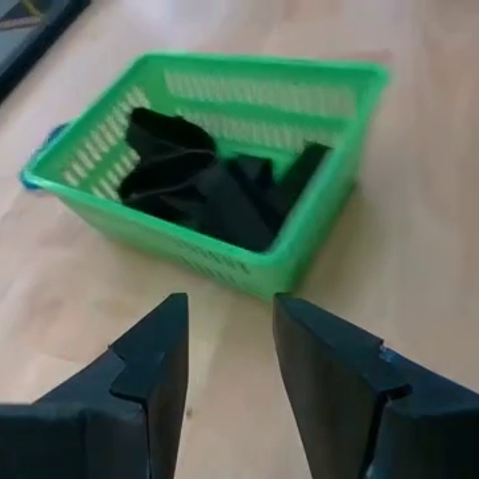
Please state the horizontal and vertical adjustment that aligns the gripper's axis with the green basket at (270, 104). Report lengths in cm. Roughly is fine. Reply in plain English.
Move 3cm to the right and 5cm up to align with the green basket.
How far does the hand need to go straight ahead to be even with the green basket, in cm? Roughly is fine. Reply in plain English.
Approx. 14cm.
